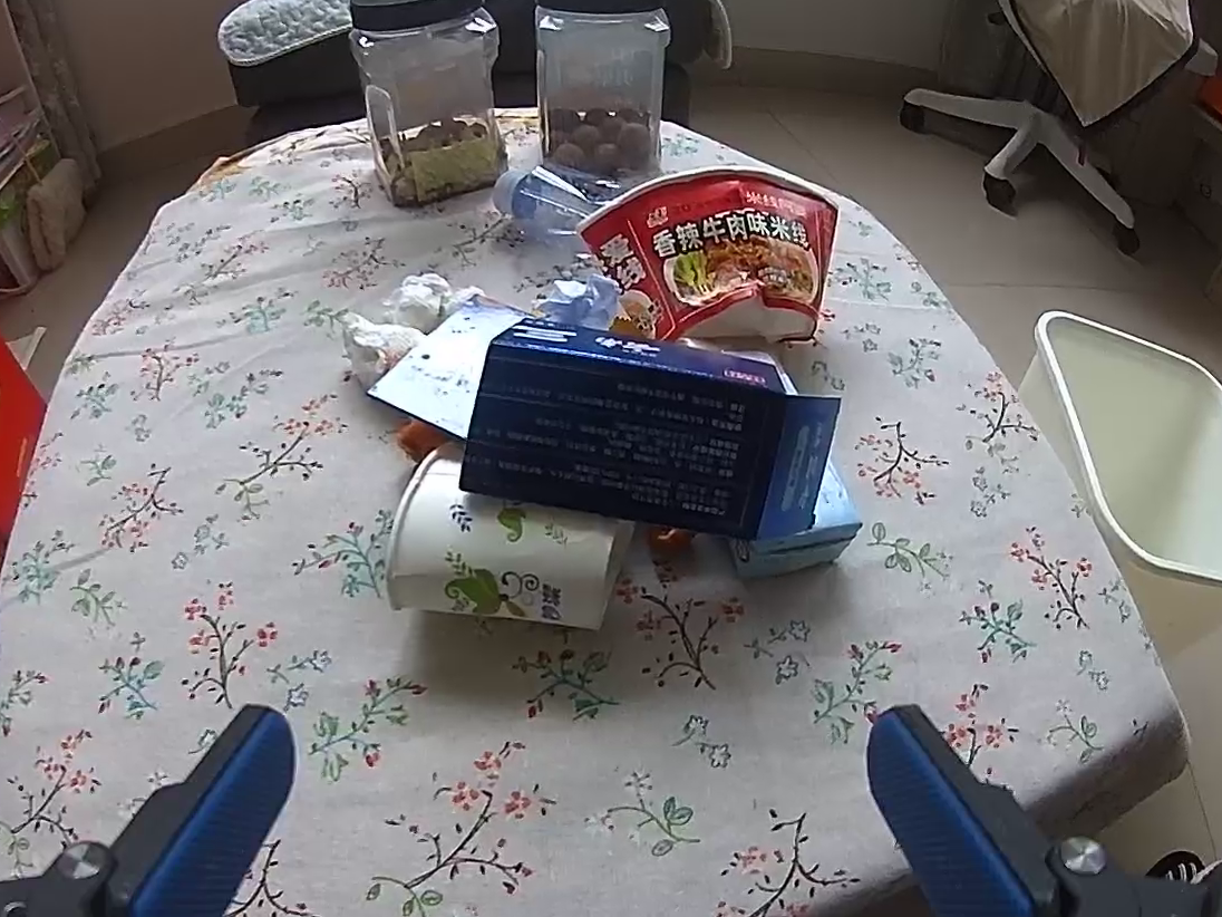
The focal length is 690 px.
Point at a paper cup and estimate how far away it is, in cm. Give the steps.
Location: (462, 550)
Edge pixels: (396, 517), (610, 595)
Size in the image = √((610 - 396)² + (595 - 517)²) = 228 px
Real size ≈ 8.4 cm
Depth = focal length × real size / size in the image = 690 × 8.4 / 228 = 25.4 cm
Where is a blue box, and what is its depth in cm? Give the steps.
Location: (672, 434)
Edge pixels: (477, 400), (826, 462)
Size in the image = √((826 - 477)² + (462 - 400)²) = 354 px
Real size ≈ 13.0 cm
Depth = focal length × real size / size in the image = 690 × 13.0 / 354 = 25.3 cm
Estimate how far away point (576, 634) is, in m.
0.278
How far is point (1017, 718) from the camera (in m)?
0.249
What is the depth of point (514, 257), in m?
0.427
